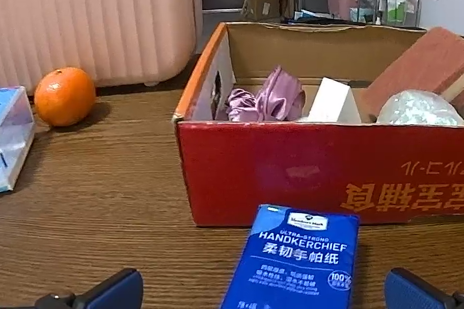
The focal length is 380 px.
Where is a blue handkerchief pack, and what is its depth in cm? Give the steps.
Pixel: (291, 281)
Edge pixels: (233, 272), (352, 288)
Apparent size = √((352 - 233)² + (288 - 272)²) = 120 px
True size ≈ 5.1 cm
Depth = focal length × true size / apparent size = 380 × 5.1 / 120 = 16.1 cm
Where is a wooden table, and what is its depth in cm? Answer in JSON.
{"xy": [89, 204], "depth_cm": 24.3}
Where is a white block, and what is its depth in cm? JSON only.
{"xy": [331, 103], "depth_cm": 21.3}
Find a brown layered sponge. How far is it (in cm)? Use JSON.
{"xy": [426, 67], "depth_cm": 27.3}
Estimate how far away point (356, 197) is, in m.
0.207
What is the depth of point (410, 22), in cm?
178.5
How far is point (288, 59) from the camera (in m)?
0.385
